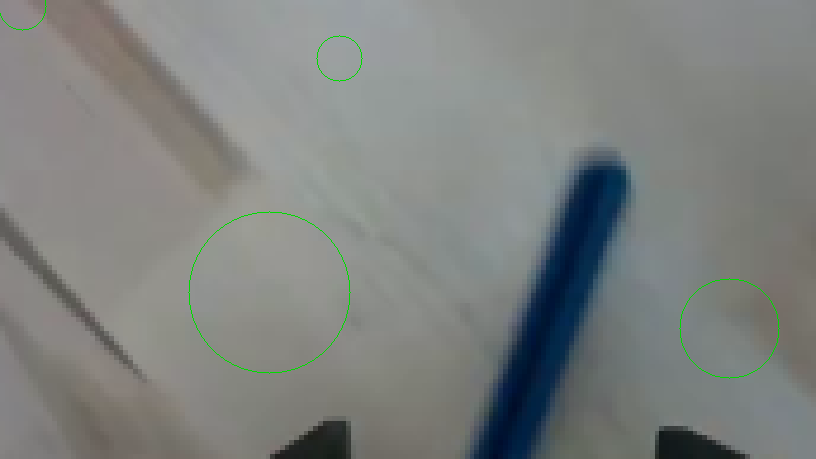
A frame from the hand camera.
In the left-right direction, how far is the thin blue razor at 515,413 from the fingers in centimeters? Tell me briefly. Maybe 0.3 cm right.
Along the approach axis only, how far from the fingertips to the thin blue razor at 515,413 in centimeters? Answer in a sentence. It's 2.0 cm.
